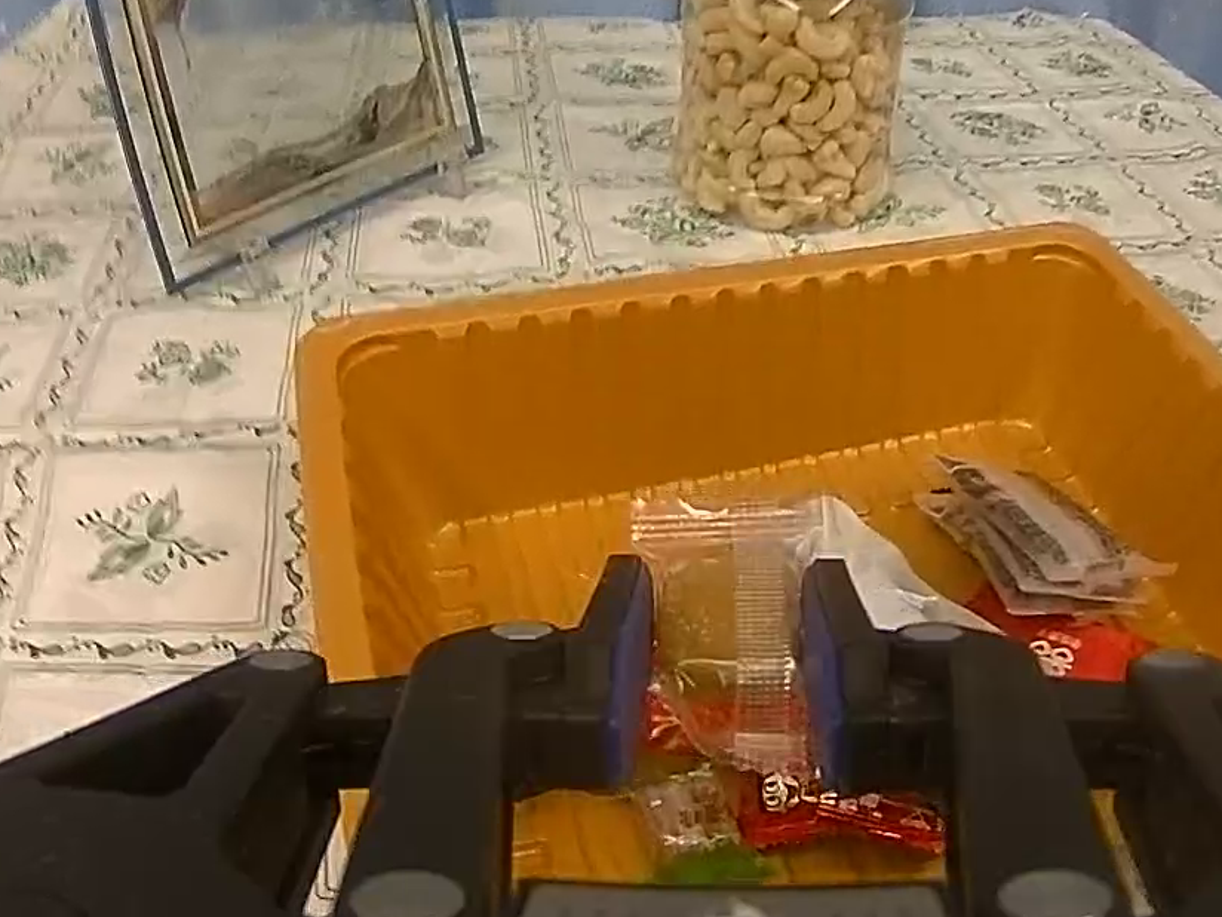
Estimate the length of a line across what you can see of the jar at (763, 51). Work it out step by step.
Actual size ≈ 9.2 cm
Endpoints: (685, 42), (898, 68)
Size in pixels = sqrt((898 - 685)^2 + (68 - 42)^2) = 215 px
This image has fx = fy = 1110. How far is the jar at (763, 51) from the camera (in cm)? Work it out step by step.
Depth = focal length * actual size / size in pixels = 1110 * 9.2 / 215 = 47.5 cm
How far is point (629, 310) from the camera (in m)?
0.326
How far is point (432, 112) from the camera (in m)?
0.481
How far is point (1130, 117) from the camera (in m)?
0.622
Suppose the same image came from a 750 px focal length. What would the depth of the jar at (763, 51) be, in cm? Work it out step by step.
Depth = focal length * actual size / size in pixels = 750 * 9.2 / 215 = 32.1 cm
